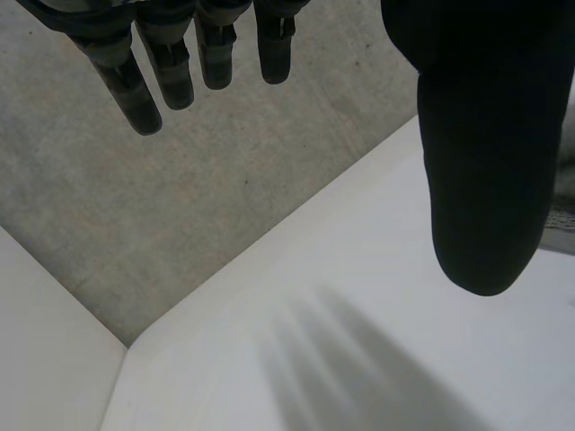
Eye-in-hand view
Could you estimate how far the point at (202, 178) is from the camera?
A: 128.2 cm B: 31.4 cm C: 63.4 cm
C
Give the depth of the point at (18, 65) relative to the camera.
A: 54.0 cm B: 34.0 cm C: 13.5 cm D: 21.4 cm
A
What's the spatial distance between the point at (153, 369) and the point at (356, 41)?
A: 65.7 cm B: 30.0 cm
A
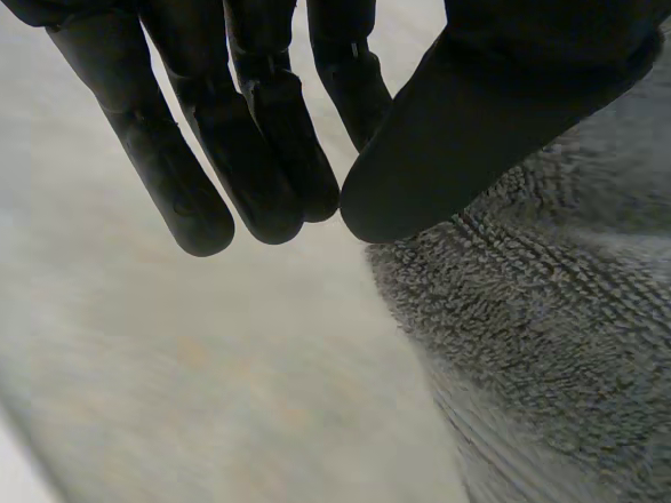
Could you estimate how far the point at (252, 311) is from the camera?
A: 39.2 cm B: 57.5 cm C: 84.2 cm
B
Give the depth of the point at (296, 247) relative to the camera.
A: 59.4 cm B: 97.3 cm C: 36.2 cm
A
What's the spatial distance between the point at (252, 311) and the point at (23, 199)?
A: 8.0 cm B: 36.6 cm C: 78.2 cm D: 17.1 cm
B
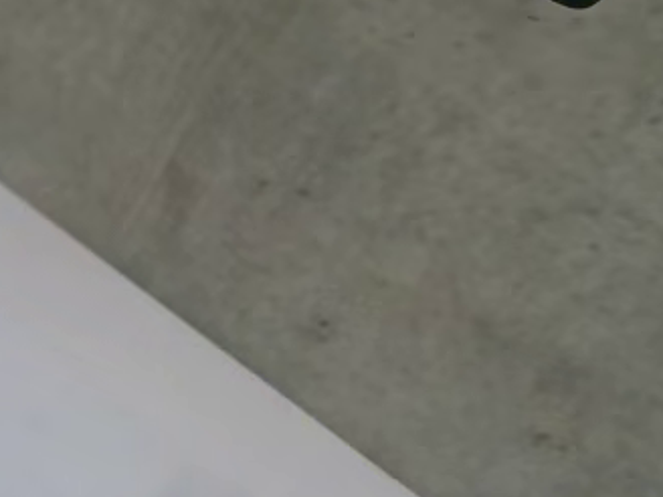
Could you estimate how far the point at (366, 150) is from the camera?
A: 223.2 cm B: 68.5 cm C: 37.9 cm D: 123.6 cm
B
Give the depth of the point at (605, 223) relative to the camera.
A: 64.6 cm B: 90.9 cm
A
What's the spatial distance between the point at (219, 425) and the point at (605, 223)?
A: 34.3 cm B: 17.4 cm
A
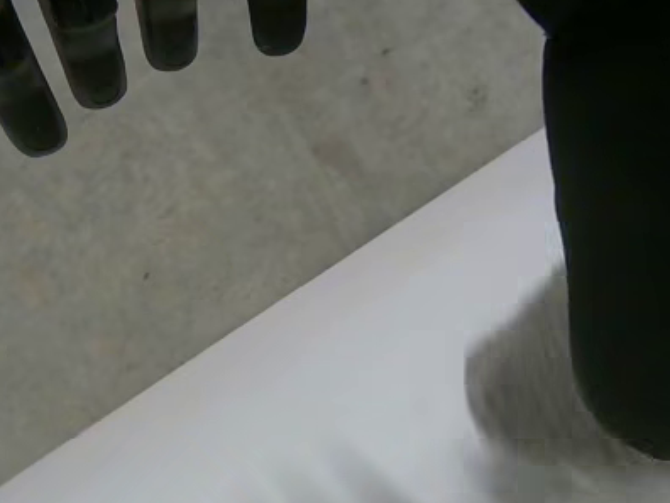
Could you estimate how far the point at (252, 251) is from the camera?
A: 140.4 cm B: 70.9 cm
B
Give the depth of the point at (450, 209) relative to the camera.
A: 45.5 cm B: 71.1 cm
B
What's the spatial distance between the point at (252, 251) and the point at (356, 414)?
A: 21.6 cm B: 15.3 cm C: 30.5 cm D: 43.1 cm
C
